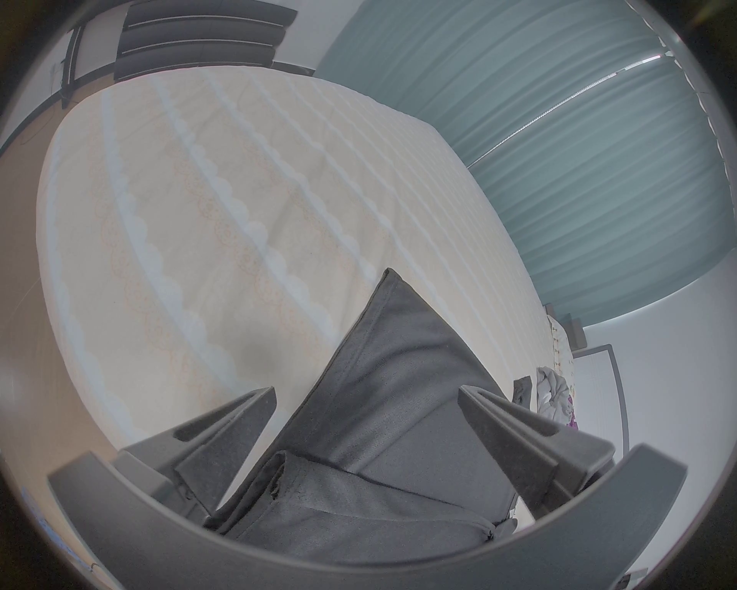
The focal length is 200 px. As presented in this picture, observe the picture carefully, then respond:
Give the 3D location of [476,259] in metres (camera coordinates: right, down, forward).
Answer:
(0.257, -0.083, 0.429)

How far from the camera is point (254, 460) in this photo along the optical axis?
0.097m

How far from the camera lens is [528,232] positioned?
46.43 inches

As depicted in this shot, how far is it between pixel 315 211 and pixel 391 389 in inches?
7.33

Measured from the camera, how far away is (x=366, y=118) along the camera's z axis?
1.231ft

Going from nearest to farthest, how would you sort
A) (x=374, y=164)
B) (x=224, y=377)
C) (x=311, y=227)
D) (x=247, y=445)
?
1. (x=247, y=445)
2. (x=224, y=377)
3. (x=311, y=227)
4. (x=374, y=164)

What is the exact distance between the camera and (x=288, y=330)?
0.463 feet

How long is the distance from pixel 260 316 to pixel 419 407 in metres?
0.171

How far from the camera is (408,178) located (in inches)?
14.08

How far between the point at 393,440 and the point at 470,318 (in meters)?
0.238

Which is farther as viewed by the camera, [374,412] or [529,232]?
[529,232]

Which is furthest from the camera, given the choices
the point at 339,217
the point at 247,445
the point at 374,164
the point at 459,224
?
the point at 459,224

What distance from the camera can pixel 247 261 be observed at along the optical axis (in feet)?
0.444

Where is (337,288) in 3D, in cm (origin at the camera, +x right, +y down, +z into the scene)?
(-2.6, -0.6, 17.8)

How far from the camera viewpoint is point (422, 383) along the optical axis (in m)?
0.195

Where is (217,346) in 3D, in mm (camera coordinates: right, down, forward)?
(-96, 33, 108)

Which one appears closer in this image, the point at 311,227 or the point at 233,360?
the point at 233,360

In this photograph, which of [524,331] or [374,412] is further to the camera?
[524,331]

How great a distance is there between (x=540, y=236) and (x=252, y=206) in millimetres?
1734

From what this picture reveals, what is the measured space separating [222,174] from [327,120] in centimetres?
23.9

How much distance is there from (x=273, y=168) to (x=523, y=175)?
61.28 inches

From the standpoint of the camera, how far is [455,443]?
197 millimetres

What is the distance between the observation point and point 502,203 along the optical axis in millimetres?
1177
